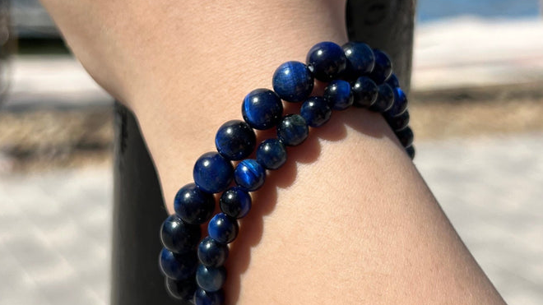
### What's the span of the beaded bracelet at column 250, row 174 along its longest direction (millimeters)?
67

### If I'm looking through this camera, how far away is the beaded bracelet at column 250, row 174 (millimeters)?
264

